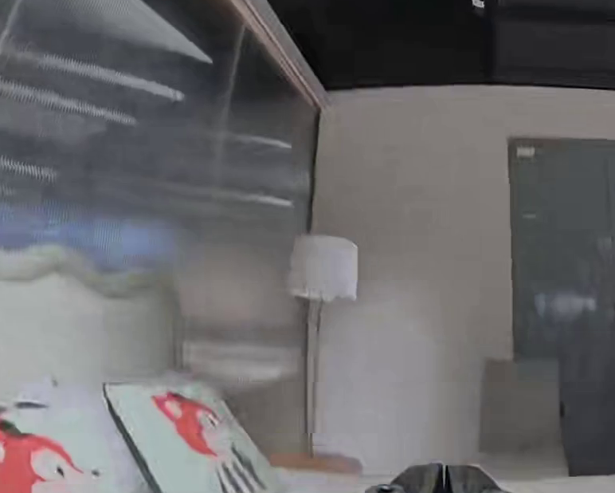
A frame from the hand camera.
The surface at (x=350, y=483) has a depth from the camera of 4.1 ft.
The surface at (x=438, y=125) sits 10.0 ft from the camera.
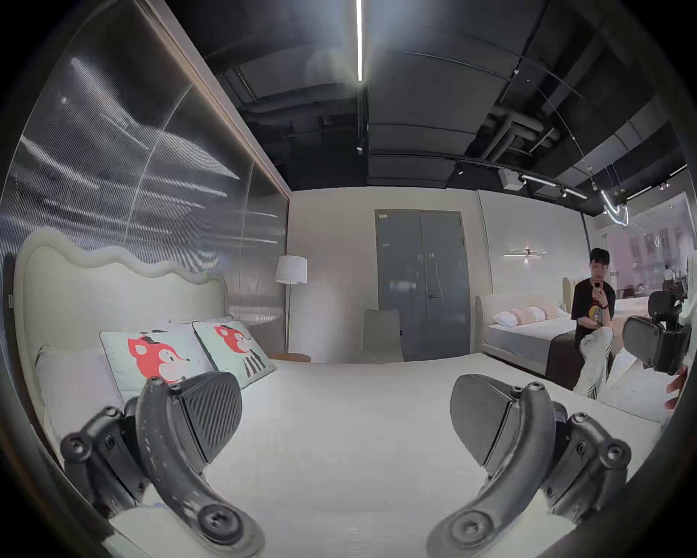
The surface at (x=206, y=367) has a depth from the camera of 2.7 ft.
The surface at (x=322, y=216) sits 10.2 ft from the camera.
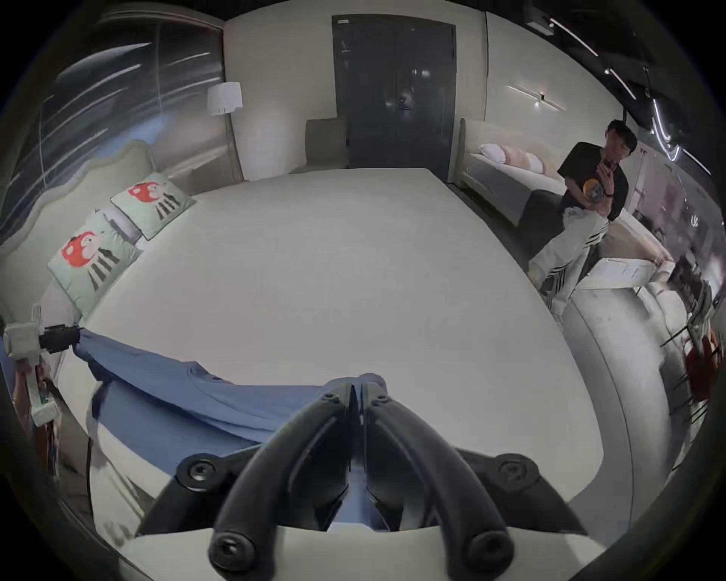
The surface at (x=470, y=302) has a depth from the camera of 1.3 ft.
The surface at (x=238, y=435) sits 0.6 ft from the camera.
